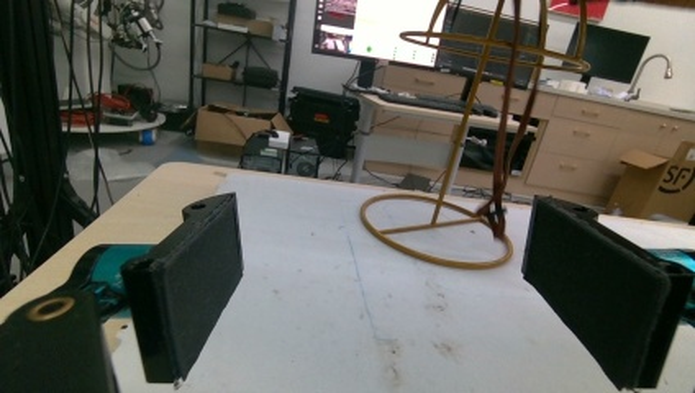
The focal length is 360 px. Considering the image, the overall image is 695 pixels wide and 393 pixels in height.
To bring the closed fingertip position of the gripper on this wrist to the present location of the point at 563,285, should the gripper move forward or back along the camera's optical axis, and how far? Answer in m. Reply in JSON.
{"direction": "back", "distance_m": 0.026}

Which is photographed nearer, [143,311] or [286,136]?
[143,311]

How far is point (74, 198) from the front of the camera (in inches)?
42.63

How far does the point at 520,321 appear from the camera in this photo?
259 mm

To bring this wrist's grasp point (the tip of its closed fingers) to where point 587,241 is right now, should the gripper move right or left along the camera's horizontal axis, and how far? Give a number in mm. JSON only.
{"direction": "right", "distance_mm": 44}

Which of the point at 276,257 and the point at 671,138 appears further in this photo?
the point at 671,138

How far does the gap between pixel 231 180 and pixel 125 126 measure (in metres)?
2.440

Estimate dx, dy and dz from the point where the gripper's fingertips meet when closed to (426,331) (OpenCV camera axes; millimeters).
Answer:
(43, 82, 121)

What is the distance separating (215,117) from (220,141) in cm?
17.4

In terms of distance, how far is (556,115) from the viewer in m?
2.771

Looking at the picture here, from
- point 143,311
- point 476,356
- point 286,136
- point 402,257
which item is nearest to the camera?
point 143,311

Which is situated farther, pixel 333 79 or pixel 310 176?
pixel 333 79

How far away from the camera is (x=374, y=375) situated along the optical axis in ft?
0.637

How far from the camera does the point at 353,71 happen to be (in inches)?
126.33

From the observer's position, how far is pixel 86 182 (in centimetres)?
180.7

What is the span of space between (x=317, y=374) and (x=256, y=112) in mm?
2790

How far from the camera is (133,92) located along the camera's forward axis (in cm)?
276.7

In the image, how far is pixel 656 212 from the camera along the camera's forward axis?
8.806ft

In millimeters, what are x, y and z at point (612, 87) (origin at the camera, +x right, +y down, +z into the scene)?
(2283, -943, 3046)

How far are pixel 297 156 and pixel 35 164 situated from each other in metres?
0.999

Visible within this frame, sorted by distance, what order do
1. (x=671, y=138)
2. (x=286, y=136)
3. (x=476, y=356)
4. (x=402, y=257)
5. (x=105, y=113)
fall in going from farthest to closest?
1. (x=671, y=138)
2. (x=105, y=113)
3. (x=286, y=136)
4. (x=402, y=257)
5. (x=476, y=356)

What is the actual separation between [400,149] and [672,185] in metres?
2.176

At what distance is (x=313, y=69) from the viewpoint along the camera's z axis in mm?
3184

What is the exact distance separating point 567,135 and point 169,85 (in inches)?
131.55

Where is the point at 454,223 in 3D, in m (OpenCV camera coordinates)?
(0.122, 0.031, 0.407)

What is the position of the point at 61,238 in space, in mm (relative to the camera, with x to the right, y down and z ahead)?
(-866, 126, 1067)

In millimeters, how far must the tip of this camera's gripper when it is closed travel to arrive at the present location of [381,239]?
232
